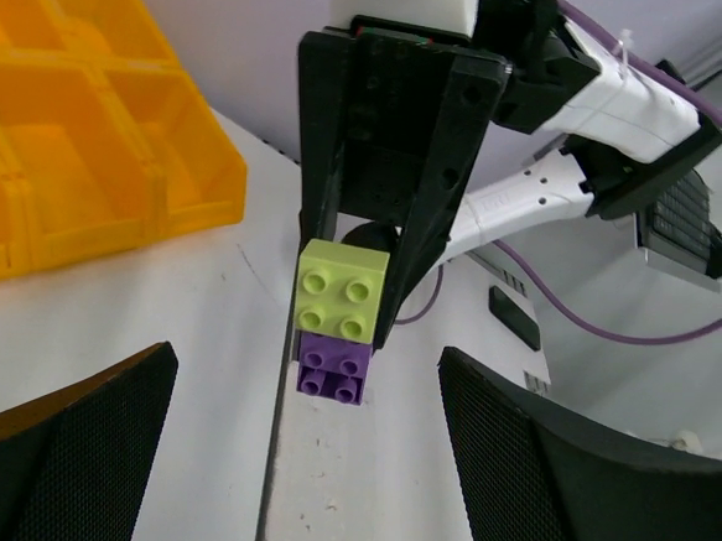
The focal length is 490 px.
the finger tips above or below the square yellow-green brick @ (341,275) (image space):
below
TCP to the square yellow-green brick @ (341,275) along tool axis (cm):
3.5
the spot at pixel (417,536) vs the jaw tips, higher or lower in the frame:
lower
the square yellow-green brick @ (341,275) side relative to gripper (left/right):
right
